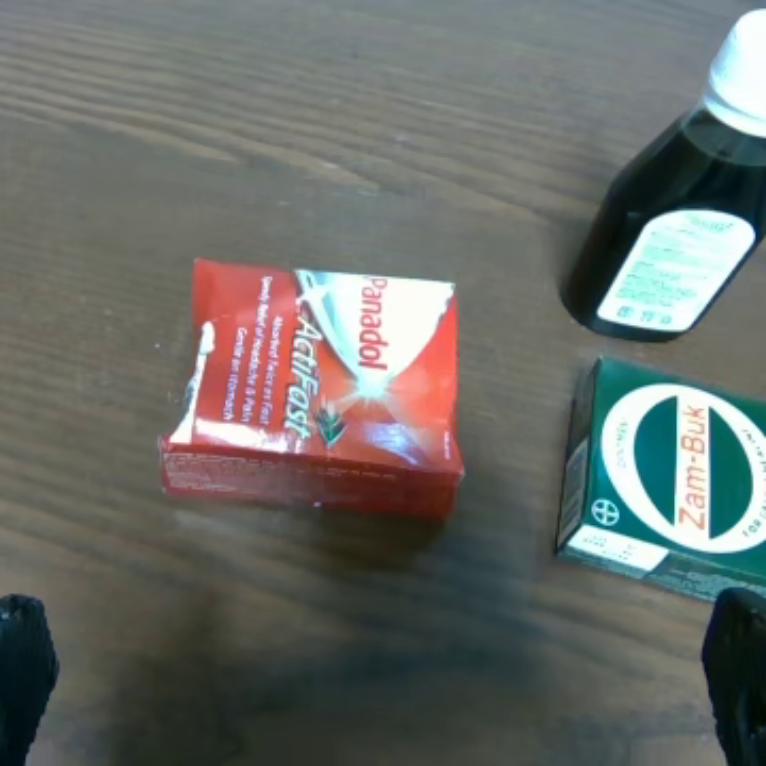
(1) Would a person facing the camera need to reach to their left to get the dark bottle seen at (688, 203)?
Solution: yes
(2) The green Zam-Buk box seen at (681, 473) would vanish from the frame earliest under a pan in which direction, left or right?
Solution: left
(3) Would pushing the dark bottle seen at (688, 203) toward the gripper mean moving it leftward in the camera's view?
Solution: yes
